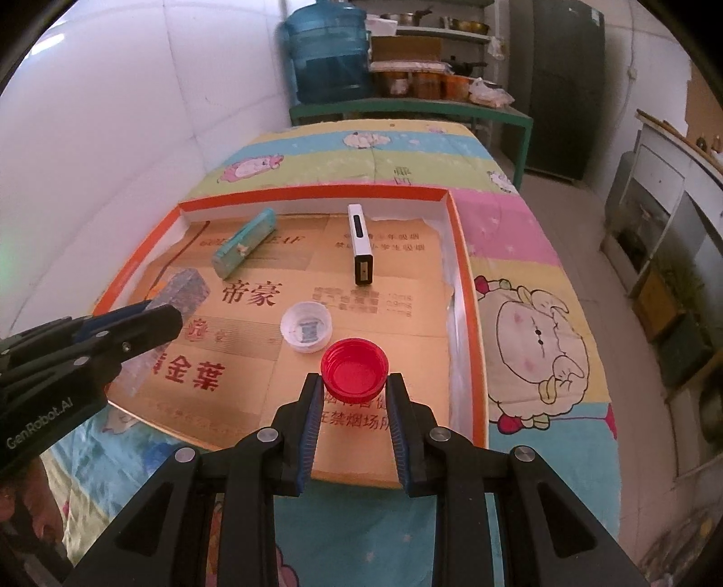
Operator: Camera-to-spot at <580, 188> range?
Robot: 140.4cm
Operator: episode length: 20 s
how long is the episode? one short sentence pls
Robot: The episode is 20 s long.
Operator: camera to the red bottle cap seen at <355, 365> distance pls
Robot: 12.9cm
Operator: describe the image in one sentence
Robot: A black gripper holds a red round cap over a shallow cardboard box containing a few small items, on a table with a cartoon-print cover in a cluttered room.
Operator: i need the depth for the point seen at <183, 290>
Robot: 13.4cm
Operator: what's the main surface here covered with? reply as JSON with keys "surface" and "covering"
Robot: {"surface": "table", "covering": "colorful cartoon-print cloth"}
